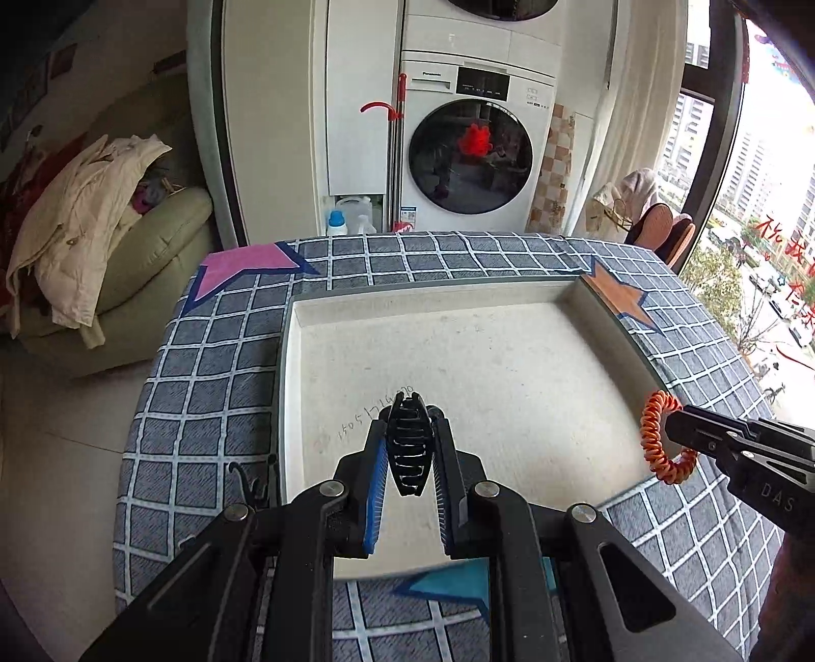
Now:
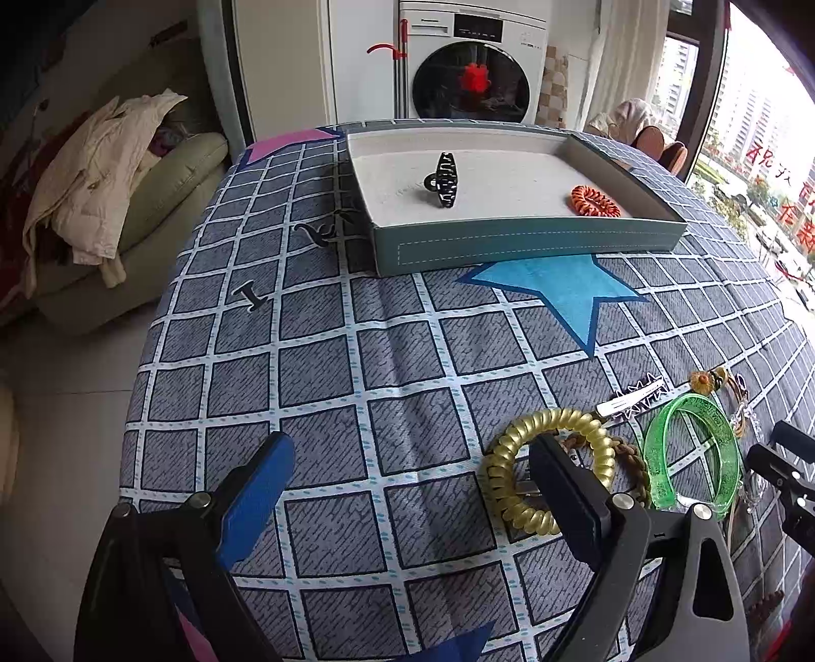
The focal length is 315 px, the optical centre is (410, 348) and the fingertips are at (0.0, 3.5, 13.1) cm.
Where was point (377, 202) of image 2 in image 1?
[315, 444]
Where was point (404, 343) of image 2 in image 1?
[335, 657]
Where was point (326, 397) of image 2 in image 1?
out of view
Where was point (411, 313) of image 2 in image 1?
[342, 629]
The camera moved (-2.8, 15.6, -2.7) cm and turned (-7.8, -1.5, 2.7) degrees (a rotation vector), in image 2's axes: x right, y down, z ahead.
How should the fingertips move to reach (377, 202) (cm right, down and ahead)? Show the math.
In image 1: (315, 444)
Lens distortion: too large to triangulate
Depth by eye ≈ 22.8 cm
Right of the camera ≈ -2.6 cm
Down from the camera ≈ -11.5 cm
From the fingertips = (right, down, depth) - fingertips = (-2.6, -11.5, 22.8) - (0.0, 3.5, 13.1) = (-2.6, -15.0, 9.7) cm
Would the fingertips close on that exact spot? no
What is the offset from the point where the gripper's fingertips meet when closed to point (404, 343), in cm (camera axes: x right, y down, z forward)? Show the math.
In image 1: (335, 657)
Lens distortion: too large to triangulate
Depth by eye ≈ 15.4 cm
Right of the camera = (x - centre x) * depth / focal length = (404 - 410) * 15.4 / 315 = -0.3 cm
Down from the camera = (y - centre y) * depth / focal length = (343 - 348) * 15.4 / 315 = -0.2 cm
From the fingertips = (right, down, depth) - fingertips = (-0.3, -0.2, 15.4) - (0.0, 3.5, 13.1) = (-0.3, -3.7, 2.3) cm
Would the fingertips close on that exact spot? no
